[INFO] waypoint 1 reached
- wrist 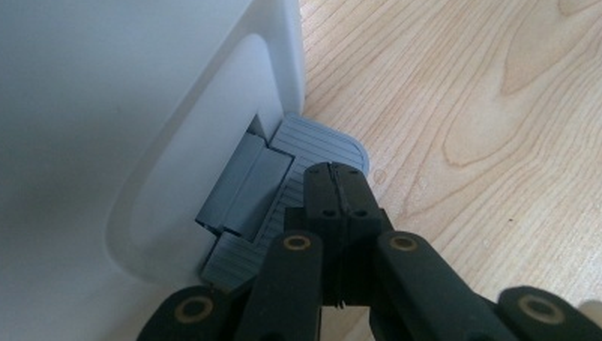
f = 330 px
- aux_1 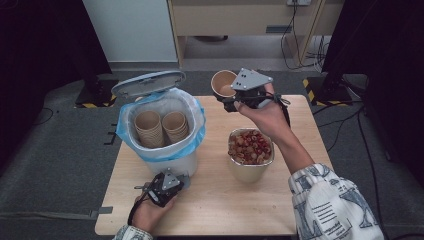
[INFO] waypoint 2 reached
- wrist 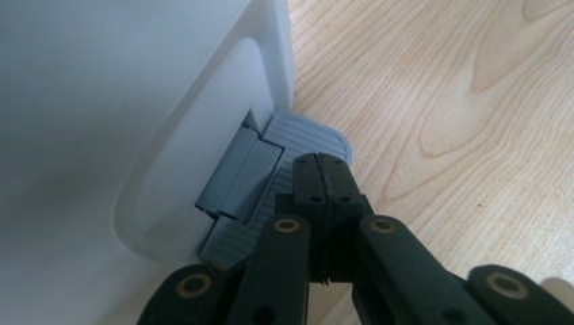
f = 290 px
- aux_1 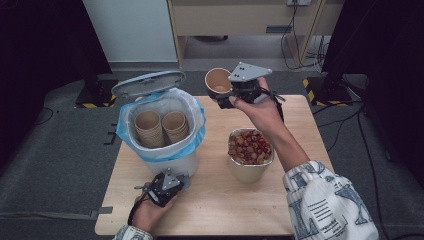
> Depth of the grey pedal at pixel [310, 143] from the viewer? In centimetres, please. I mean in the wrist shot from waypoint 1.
10.9 cm
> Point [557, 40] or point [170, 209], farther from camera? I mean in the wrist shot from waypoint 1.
point [557, 40]
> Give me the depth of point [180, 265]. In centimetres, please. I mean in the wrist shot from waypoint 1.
7.8 cm
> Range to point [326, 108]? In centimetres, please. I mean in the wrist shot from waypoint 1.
14.2 cm
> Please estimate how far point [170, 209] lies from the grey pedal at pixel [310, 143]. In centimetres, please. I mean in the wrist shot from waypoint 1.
5.0 cm
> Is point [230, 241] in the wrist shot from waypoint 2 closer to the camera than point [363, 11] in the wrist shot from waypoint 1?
yes
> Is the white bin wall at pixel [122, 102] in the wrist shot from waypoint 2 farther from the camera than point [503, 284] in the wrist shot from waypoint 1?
no
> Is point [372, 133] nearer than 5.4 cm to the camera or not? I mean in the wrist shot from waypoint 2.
no
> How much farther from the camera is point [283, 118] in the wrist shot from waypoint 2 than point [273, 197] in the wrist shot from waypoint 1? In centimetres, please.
2.1 cm
